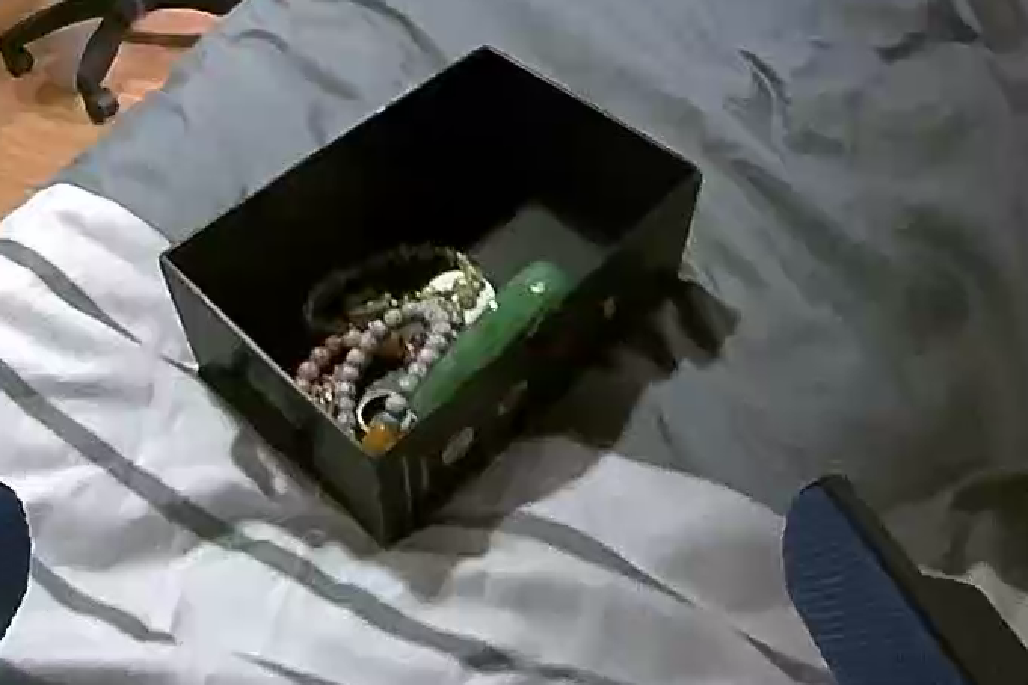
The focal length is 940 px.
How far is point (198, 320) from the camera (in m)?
0.338
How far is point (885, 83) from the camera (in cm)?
45.6
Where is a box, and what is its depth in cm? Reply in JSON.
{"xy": [489, 160], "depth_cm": 43.4}
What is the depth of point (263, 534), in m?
0.316
